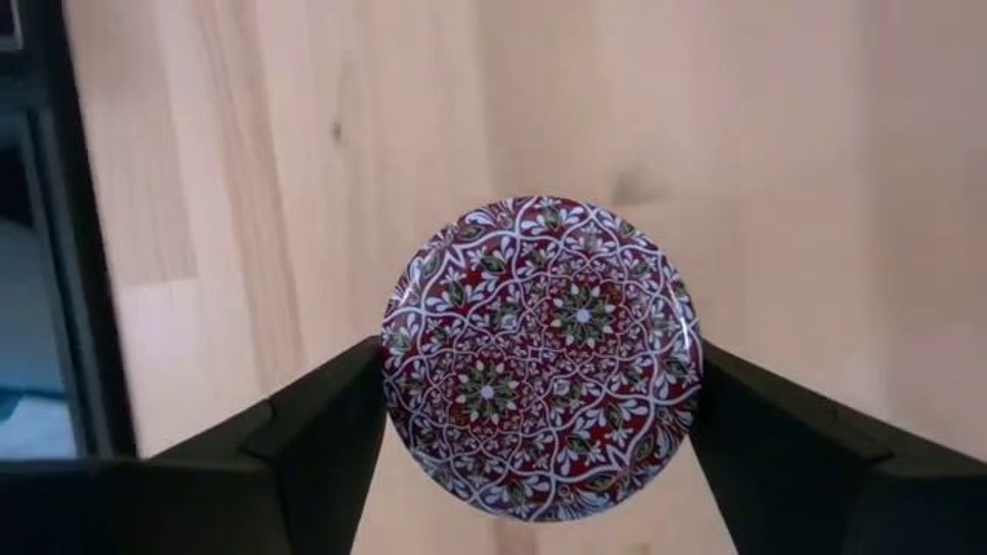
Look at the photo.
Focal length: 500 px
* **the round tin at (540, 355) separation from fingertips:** 18 mm
